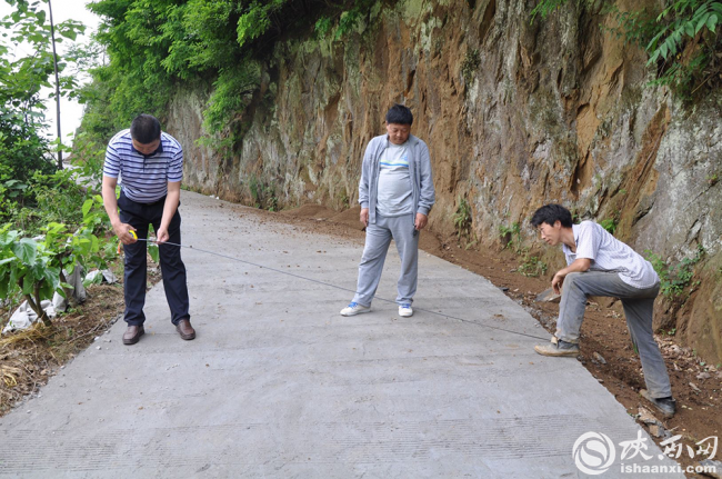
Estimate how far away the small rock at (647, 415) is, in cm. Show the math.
Edge pixels: (638, 408), (659, 423)
True span ≈ 16.6 cm
Apparent span = √((659 - 638)² + (423 - 408)²) = 26 px
Focal length ≈ 560 px
Depth = focal length × true span / apparent span = 560 × 16.6 / 26 = 357.5 cm
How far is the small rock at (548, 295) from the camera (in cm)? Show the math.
Edge pixels: (536, 296), (560, 298)
True span ≈ 26.6 cm
Apparent span = √((560 - 536)² + (298 - 296)²) = 24 px
Depth = focal length × true span / apparent span = 560 × 26.6 / 24 = 620.7 cm
